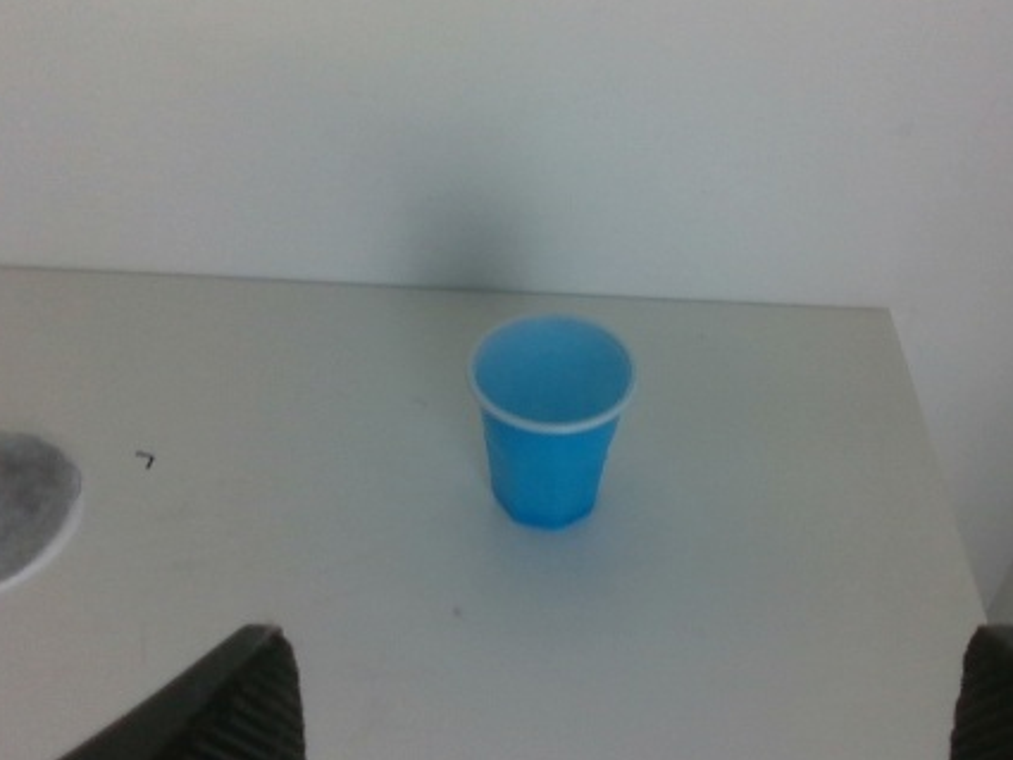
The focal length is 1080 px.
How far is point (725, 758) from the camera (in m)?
0.417
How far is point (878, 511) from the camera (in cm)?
51.3
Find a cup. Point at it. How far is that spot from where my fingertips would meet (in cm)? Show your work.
Where the fingertips would meet: at (637, 697), depth: about 11.9 cm
Cup: at (554, 372), depth: about 48.2 cm
Ahead = object depth - fingertip depth = 48.2 - 11.9 = 36.3 cm
Right of the fingertips: about -1.7 cm
Down from the fingertips: about -4.8 cm
Straight-line distance = sqrt(ahead^2 + right^2 + down^2) = sqrt(36.3^2 + (-1.7)^2 + (-4.8)^2) = 36.7 cm
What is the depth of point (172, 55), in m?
0.513
